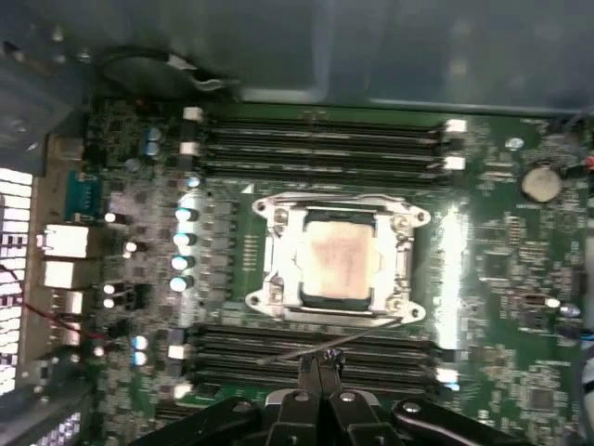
Camera distance of the spot at (129, 240)?
1. 23 cm
2. 45 cm
1.
Along the viewing direction, how far away is the spot at (87, 149)?
1. 13 cm
2. 54 cm
3. 34 cm
4. 21 cm
4.
How far away does the spot at (189, 308) sit from the point where this was shot?
1. 22 cm
2. 36 cm
1.
Depth to the spot at (438, 198), please.
1. 34 cm
2. 22 cm
2.
Between the spot at (458, 319) and the spot at (327, 20), which is nearer the lens?
1. the spot at (458, 319)
2. the spot at (327, 20)
2.
How far is the spot at (490, 379) from me, looking through this camera?
1. 21 cm
2. 9 cm
3. 14 cm
1.
